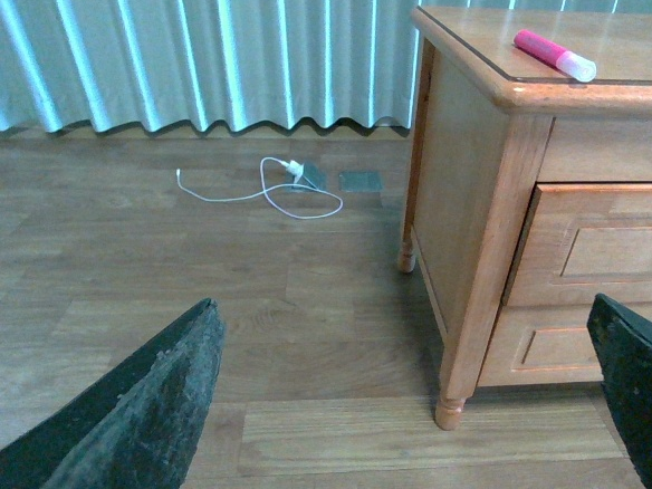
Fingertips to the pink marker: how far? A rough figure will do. 0.40 metres
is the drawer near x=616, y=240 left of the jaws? no
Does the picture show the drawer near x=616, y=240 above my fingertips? yes
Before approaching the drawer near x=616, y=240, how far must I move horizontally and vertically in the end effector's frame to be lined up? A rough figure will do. right: 0.26 metres, down: 0.17 metres
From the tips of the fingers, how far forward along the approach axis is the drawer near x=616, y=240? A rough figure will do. 0.30 metres
